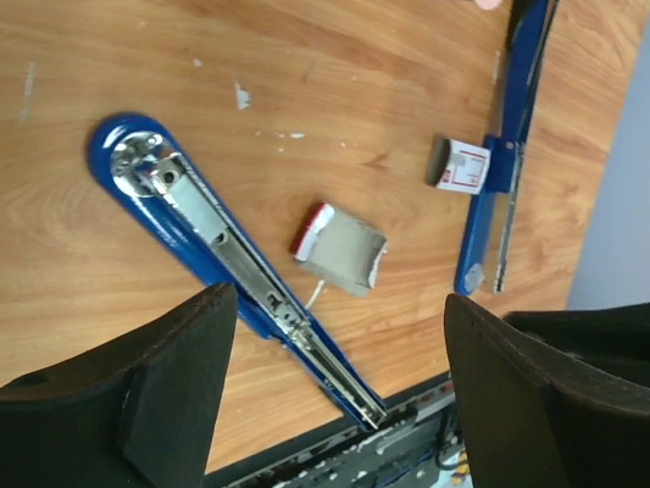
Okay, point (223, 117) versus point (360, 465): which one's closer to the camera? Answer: Point (223, 117) is closer.
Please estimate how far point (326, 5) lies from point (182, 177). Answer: roughly 13.3 cm
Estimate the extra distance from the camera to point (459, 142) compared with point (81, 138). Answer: The gap is 16.9 cm.
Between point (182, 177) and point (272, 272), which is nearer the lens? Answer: Point (182, 177), by the look of it.
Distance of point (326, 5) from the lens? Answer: It's about 25.8 cm away.
